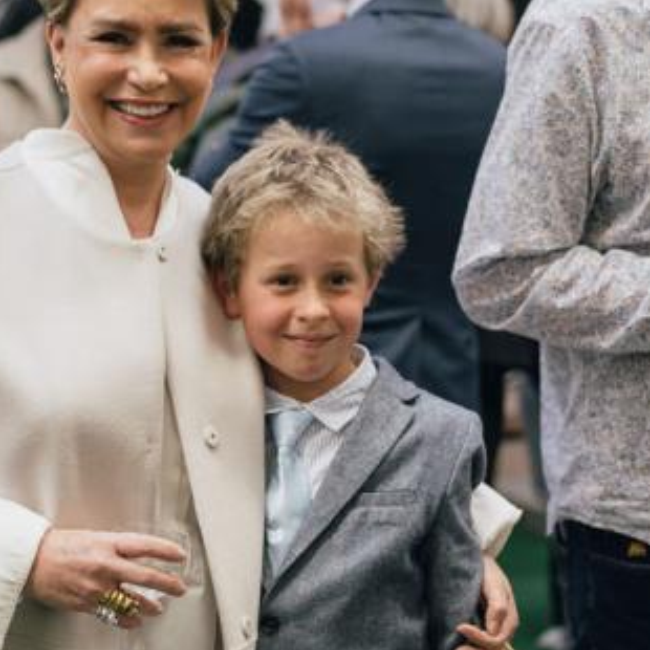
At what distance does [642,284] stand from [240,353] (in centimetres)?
44

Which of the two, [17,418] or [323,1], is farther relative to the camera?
[323,1]

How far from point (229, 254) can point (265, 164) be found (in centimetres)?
9

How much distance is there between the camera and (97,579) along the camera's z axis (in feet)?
5.05

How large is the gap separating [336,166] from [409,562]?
14.8 inches

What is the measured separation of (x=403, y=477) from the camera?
1755mm

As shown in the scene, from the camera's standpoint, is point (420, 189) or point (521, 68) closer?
point (521, 68)

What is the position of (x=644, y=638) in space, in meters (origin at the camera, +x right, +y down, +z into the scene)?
(0.34, 0.33, 2.01)

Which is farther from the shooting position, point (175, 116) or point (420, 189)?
point (420, 189)

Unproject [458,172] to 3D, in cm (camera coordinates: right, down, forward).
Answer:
(19, -22, 274)

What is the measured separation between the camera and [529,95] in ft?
6.49

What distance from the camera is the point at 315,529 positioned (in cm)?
173

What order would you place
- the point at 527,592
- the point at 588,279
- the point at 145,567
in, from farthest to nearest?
the point at 527,592 → the point at 588,279 → the point at 145,567

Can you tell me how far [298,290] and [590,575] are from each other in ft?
1.86

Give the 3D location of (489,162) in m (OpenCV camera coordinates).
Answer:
(0.18, -0.18, 2.04)

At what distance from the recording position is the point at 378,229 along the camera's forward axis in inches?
69.6

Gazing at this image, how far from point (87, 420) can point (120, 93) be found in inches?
11.2

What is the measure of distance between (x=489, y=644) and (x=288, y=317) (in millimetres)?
359

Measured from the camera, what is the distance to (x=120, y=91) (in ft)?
5.41

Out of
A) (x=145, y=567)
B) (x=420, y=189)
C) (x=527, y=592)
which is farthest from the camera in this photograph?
(x=527, y=592)

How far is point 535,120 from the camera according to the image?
1.96m

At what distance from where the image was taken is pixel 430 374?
2.75 m

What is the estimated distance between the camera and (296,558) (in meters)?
1.74
